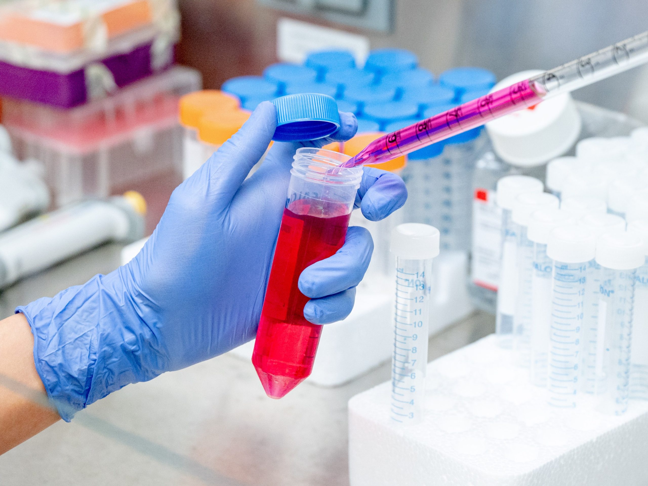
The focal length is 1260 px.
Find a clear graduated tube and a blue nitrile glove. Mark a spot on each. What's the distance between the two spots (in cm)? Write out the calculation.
Clear graduated tube: at (291, 258), depth ≈ 56.5 cm
Blue nitrile glove: at (198, 274), depth ≈ 57.9 cm
Gap in the image plane ≈ 4.4 cm
Depth gap = 57.9 - 56.5 = 1.4 cm
Straight-line distance = sqrt(gap in the image plane^2 + depth gap^2) = sqrt(4.4^2 + 1.4^2) = 4.6 cm
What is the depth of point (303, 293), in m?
0.56
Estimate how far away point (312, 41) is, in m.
0.91
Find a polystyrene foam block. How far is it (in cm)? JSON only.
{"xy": [377, 323], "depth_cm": 70.9}
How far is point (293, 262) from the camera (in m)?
0.56
